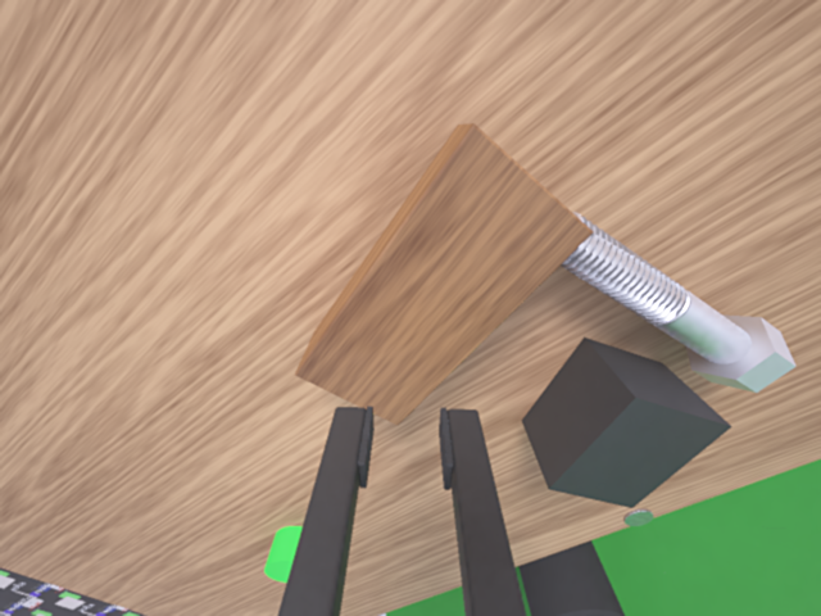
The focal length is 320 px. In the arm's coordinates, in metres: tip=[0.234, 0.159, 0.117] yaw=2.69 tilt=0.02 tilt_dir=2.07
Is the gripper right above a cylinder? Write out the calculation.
Cylinder: at (282, 553)
Going straight down, the gripper lands at: (406, 358)
Error right in the image ≈ -0.089 m
Error up in the image ≈ -0.197 m
Image right, in the arm's axes = (cos(yaw), sin(yaw)) = (cos(2.69), sin(2.69)) = (-0.900, 0.436)
Image up, in the arm's axes = (-sin(yaw), cos(yaw)) = (-0.436, -0.900)
Move = error right × image right + error up × image up = -0.089 × (-0.900, 0.436) + (-0.197) × (-0.436, -0.900) = (0.166, 0.138) m
Goal = tip + move = (0.234, 0.159) + (0.166, 0.138) = (0.400, 0.297) m
Distance to move = √(0.166² + 0.138²) = 0.216 m
Lined up (within 0.02 m)? 0.216 ≥ 0.02, so no
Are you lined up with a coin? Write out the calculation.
Coin: at (638, 517)
Going straight down, the gripper lands at: (406, 358)
Error right in the image ≈ 0.184 m
Error up in the image ≈ -0.181 m
Image right, in the arm's axes = (cos(yaw), sin(yaw)) = (cos(2.69), sin(2.69)) = (-0.900, 0.436)
Image up, in the arm's axes = (-sin(yaw), cos(yaw)) = (-0.436, -0.900)
Move = error right × image right + error up × image up = 0.184 × (-0.900, 0.436) + (-0.181) × (-0.436, -0.900) = (-0.087, 0.243) m
Goal = tip + move = (0.234, 0.159) + (-0.087, 0.243) = (0.147, 0.402) m
Distance to move = √((-0.087)² + 0.243²) = 0.258 m
Lined up (within 0.02 m)? 0.258 ≥ 0.02, so no
